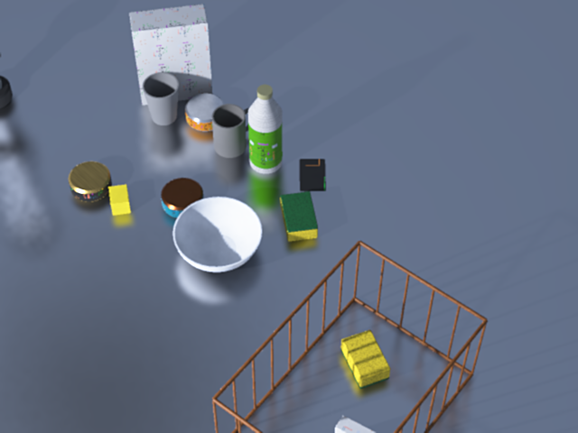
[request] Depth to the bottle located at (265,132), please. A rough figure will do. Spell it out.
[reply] Two hundred twenty-seven centimetres
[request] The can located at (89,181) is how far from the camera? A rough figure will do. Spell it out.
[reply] Two hundred thirty-one centimetres
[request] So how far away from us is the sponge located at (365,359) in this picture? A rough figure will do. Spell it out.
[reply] Two hundred six centimetres
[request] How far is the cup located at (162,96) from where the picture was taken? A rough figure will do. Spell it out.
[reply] Two hundred forty-six centimetres
